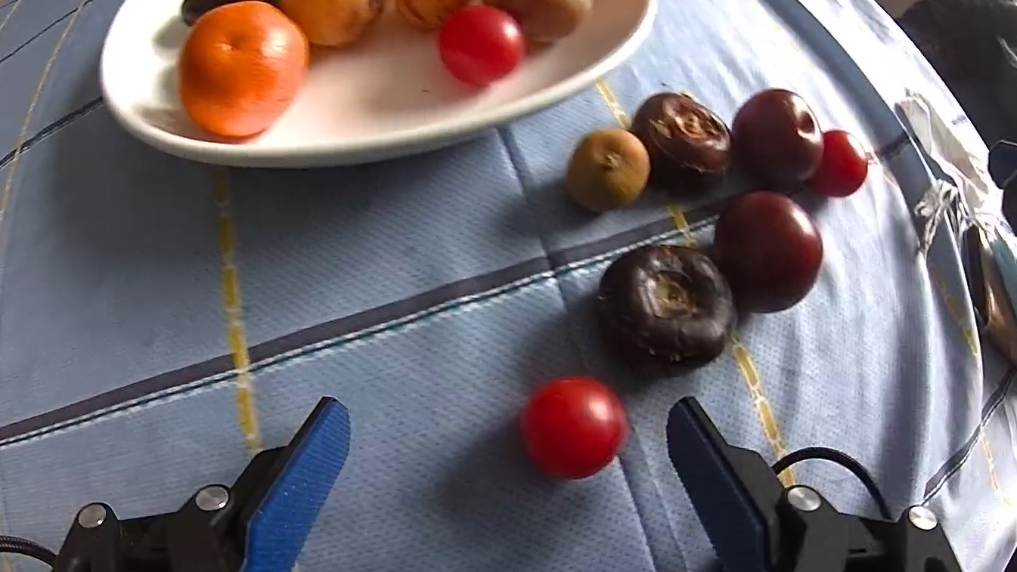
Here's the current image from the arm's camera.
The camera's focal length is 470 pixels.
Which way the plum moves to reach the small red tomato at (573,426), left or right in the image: left.
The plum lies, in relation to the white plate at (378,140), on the right side of it in the image.
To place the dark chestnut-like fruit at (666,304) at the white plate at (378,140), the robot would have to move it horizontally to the left in the image.
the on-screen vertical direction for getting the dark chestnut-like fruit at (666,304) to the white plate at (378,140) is up
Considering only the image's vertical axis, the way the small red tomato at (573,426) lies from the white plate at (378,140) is down.
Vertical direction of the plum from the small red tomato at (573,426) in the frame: up
